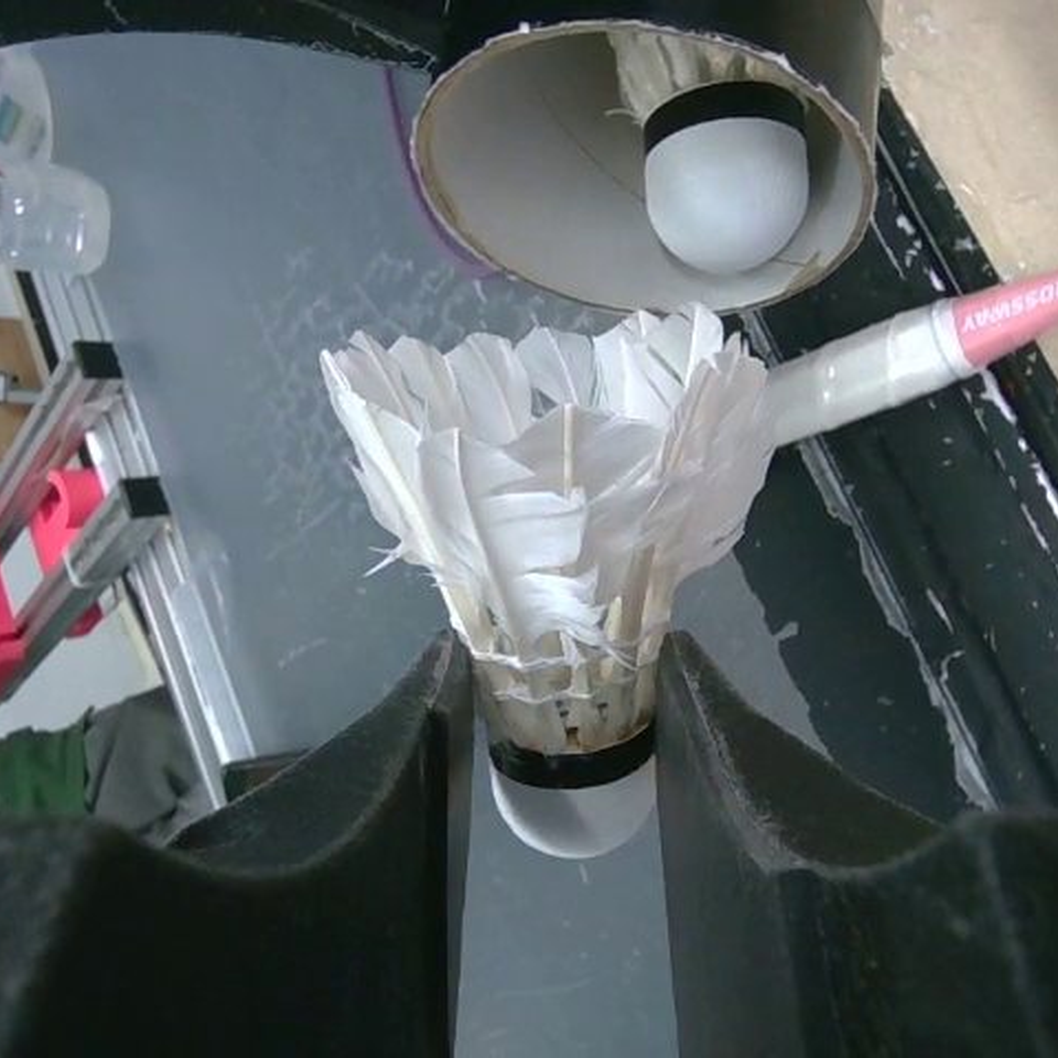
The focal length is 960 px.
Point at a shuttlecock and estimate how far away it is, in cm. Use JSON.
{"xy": [563, 450], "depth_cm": 11.2}
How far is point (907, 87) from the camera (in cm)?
30.5
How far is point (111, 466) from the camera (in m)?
0.69
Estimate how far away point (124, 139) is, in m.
0.62
